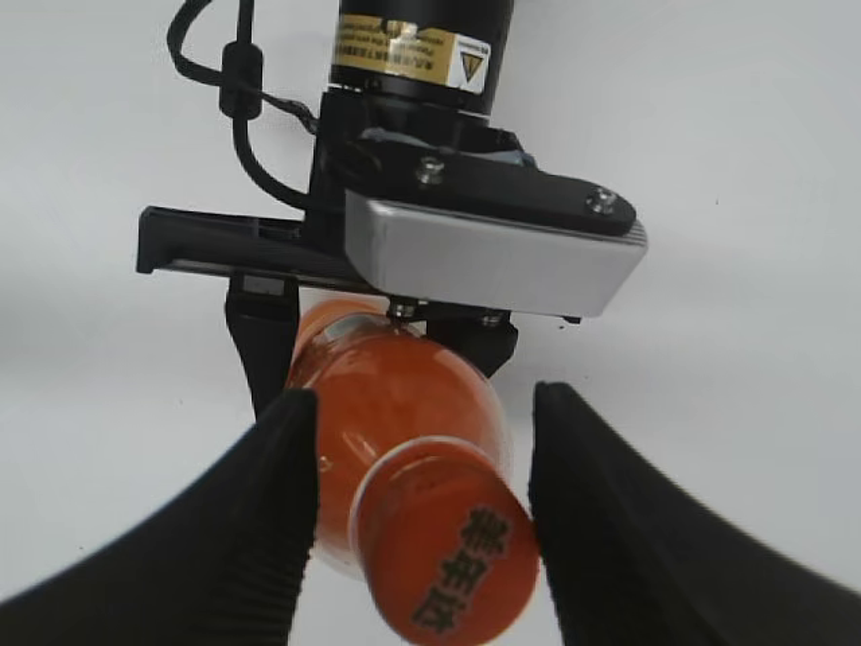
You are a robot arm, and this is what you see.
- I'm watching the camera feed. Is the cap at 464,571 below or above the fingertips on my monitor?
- Below.
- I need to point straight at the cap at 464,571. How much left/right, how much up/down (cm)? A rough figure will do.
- 1 cm right, 1 cm down.
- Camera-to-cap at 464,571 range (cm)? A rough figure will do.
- Around 11 cm.
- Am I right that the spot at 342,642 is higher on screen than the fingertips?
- No.
